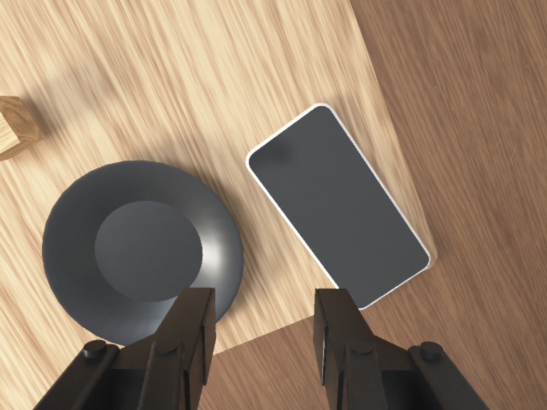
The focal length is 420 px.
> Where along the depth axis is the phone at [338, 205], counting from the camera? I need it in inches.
Approximately 12.8 inches.
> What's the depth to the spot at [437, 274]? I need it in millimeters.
Depth: 350 millimeters.
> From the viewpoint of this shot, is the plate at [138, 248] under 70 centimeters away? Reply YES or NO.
YES
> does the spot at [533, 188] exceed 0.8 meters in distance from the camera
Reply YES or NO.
NO
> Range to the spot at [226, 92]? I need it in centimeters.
Looks like 31.1 centimeters.
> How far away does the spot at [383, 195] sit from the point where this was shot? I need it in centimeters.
Roughly 32.4 centimeters.
